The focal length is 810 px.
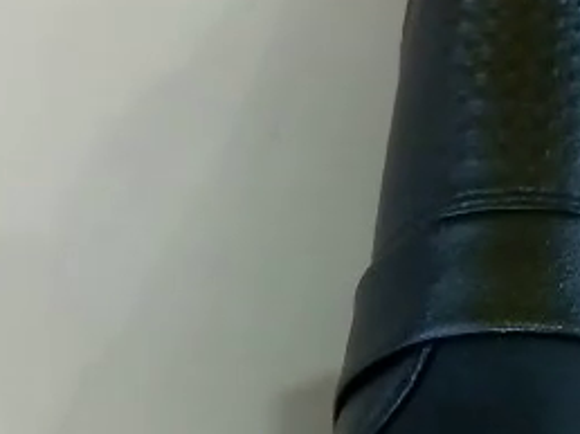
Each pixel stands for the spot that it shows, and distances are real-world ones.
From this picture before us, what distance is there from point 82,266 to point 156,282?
2.1cm

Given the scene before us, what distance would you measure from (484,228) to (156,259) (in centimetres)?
10.7

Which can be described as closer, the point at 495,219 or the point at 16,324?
the point at 495,219

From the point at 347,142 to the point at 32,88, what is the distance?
84 mm

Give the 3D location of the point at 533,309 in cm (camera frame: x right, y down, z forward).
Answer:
(3.6, 1.3, 11.5)

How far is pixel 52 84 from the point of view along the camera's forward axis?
20.8cm

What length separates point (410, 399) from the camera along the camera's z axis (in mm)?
117

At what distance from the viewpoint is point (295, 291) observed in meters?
0.209

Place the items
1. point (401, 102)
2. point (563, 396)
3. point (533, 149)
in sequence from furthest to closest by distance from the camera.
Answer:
point (401, 102) > point (533, 149) > point (563, 396)

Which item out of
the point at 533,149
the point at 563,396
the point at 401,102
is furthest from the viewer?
the point at 401,102

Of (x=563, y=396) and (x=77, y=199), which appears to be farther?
(x=77, y=199)

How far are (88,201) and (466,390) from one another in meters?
0.128

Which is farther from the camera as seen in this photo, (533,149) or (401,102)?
(401,102)

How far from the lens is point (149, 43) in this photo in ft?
0.671

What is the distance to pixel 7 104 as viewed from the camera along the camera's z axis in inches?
8.25

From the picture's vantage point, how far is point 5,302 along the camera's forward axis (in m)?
0.216

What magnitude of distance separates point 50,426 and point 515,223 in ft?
0.493

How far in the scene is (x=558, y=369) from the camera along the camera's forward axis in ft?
0.361

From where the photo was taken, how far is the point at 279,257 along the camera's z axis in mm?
208

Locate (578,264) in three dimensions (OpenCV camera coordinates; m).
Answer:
(0.044, 0.007, 0.120)

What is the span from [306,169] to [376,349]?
86mm

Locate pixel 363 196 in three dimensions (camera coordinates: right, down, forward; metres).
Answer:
(0.018, -0.005, 0.205)

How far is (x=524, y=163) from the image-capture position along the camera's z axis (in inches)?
5.28
